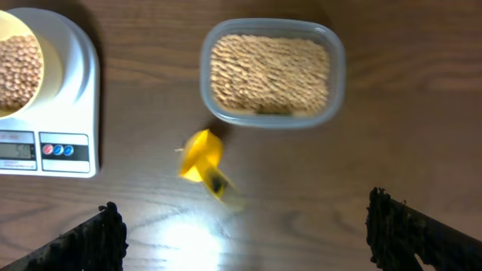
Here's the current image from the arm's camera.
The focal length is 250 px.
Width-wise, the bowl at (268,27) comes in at 161mm.
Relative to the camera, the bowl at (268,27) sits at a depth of 281mm.
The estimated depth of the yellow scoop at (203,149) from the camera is 293mm.
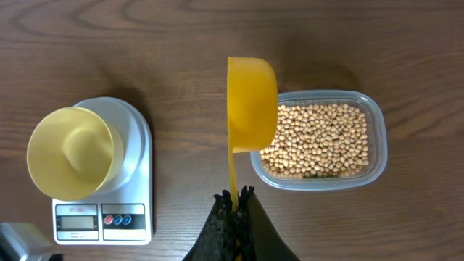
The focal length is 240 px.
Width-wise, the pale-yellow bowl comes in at 114mm.
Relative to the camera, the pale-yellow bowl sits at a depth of 340mm.
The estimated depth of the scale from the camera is 347mm.
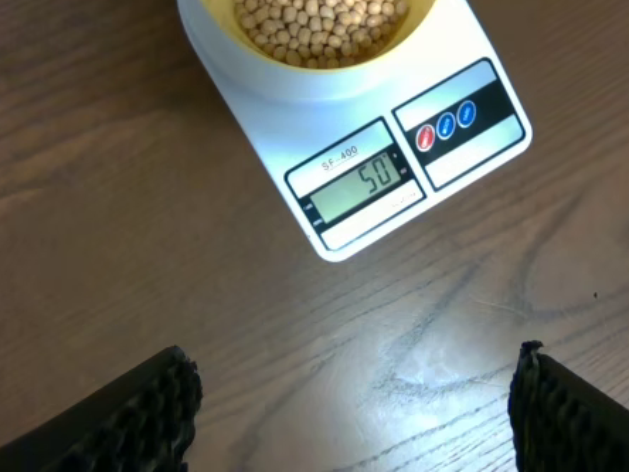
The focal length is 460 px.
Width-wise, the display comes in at 20mm.
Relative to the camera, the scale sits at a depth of 268mm.
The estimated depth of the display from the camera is 272mm.
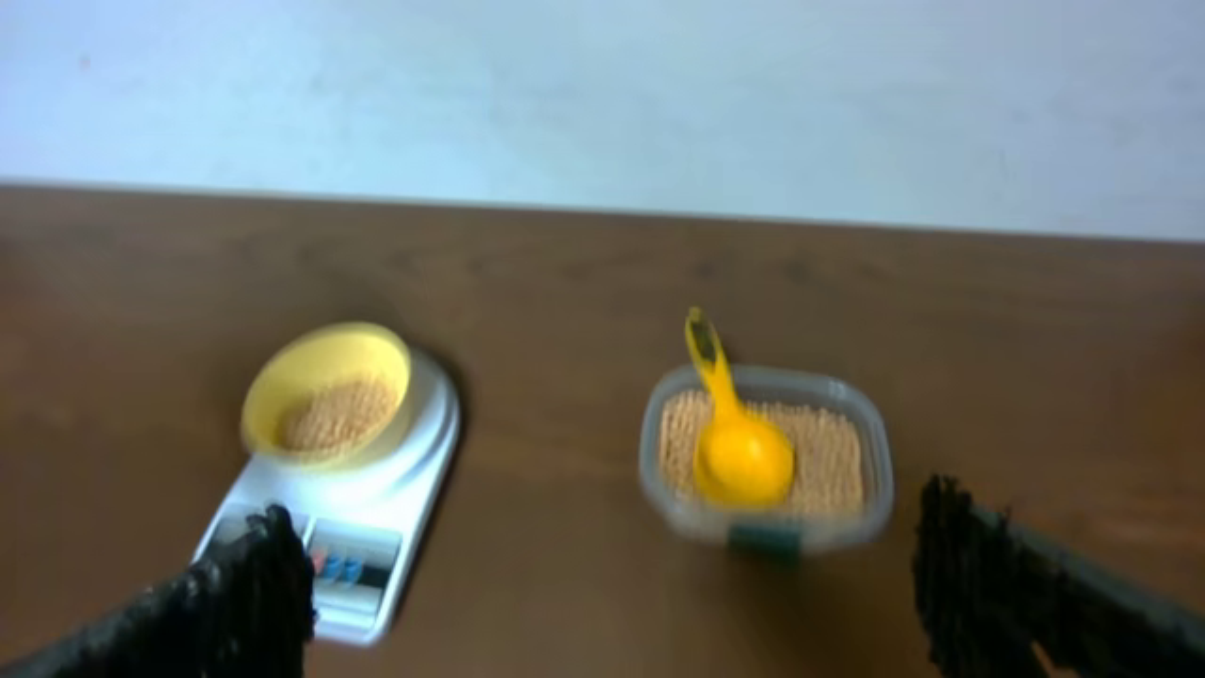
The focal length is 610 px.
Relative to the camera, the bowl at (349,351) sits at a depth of 479mm.
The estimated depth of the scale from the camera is 444mm.
